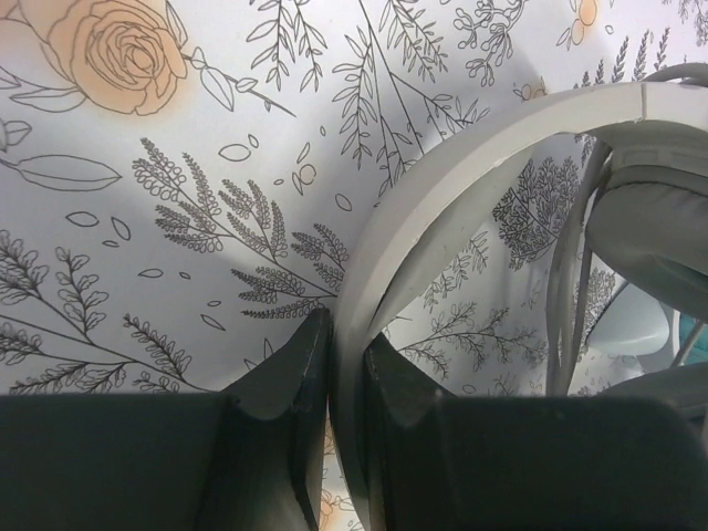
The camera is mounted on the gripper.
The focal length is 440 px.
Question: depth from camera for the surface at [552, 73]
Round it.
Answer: 18 cm

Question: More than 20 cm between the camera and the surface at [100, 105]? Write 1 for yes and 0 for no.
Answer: 0

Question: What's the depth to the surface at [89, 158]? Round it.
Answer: 10 cm

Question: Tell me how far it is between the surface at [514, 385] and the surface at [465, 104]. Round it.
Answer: 15 cm

